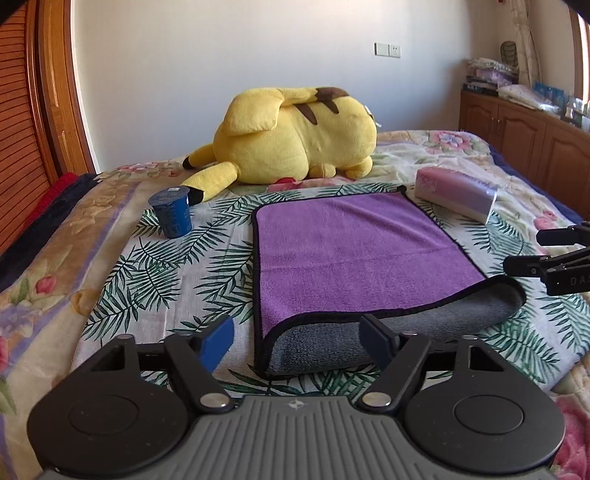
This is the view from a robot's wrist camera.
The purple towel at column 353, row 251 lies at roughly 0.339 metres from the camera.
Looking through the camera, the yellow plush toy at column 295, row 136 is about 0.546 metres away.
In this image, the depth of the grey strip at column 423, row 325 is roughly 0.225 metres.
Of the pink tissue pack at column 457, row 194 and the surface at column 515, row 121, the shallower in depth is the pink tissue pack at column 457, row 194.
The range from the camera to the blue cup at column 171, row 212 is 0.368 metres.
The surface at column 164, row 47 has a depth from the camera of 1.049 metres.
